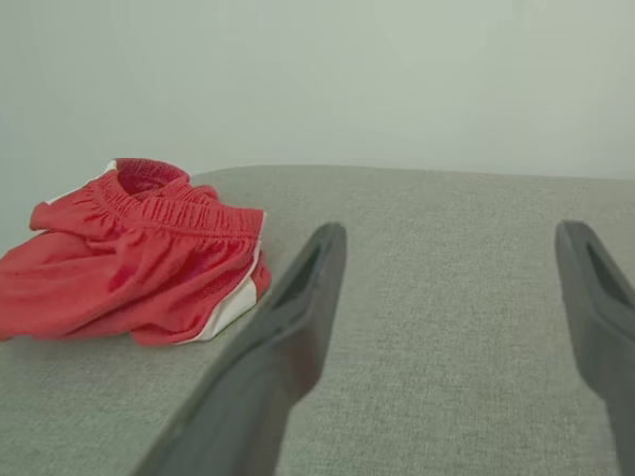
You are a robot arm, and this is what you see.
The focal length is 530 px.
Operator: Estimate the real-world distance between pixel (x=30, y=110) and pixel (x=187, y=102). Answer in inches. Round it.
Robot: Approximately 9 in.
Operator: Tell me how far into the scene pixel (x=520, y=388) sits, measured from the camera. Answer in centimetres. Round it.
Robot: About 23 cm from the camera.
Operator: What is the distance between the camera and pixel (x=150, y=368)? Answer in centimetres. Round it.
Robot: Roughly 30 cm.
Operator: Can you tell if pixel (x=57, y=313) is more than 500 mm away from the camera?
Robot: No
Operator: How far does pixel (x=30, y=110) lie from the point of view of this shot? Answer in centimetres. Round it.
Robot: That's 80 cm.
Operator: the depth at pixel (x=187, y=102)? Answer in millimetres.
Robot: The camera is 712 mm from pixel (x=187, y=102).
